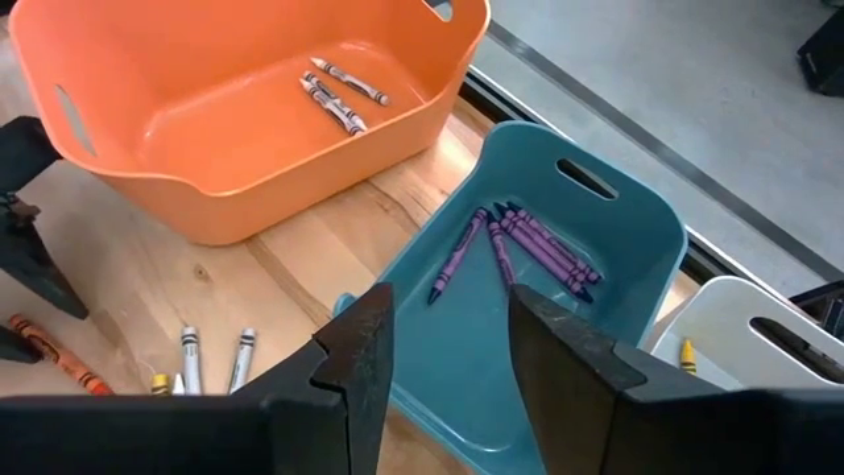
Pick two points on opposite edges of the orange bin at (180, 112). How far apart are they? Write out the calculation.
Physical span ≈ 24.6 cm
Opposite edges: (44, 122), (443, 122)
Apparent span = 443 - 44 = 399 px
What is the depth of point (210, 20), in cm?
34.6
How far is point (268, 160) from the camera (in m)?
0.36
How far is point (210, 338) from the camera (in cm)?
28.8
